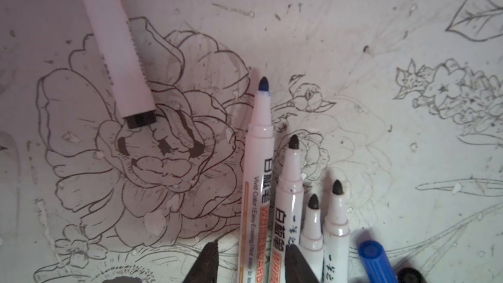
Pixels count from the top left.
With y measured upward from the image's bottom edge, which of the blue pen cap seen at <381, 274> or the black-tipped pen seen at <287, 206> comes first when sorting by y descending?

The black-tipped pen

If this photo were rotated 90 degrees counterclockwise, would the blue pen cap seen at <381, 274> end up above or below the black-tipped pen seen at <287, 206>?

Above

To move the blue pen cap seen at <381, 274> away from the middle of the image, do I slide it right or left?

Right

